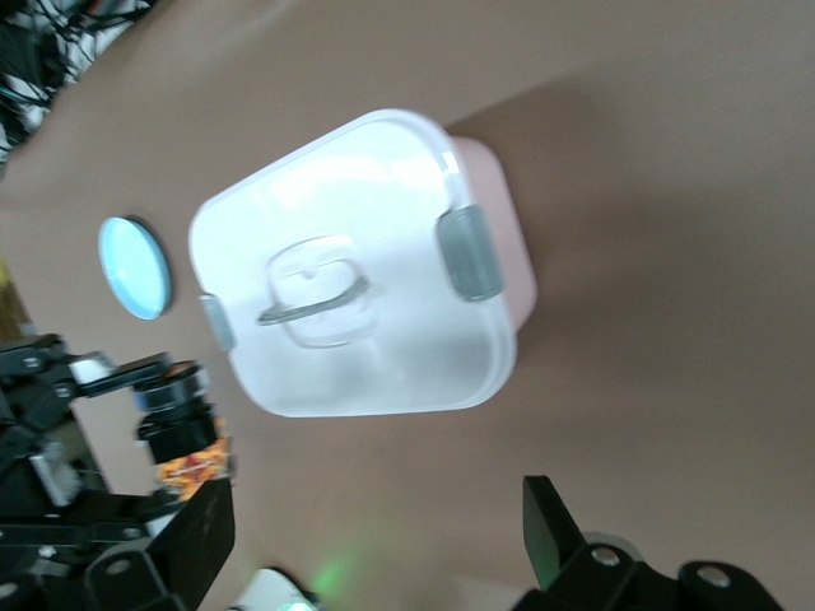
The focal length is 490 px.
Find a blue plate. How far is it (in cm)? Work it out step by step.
Position in the image: (131, 255)
Edges: (119, 218), (152, 319)
Size in pixels = √((152 − 119)² + (319 − 218)²) = 106 px
True size ≈ 18.0 cm
Depth = focal length × true size ÷ size in pixels = 490 × 18.0 ÷ 106 = 83.2 cm
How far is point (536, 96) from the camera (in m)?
0.43
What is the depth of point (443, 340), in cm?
37.7
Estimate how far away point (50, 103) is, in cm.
87.3
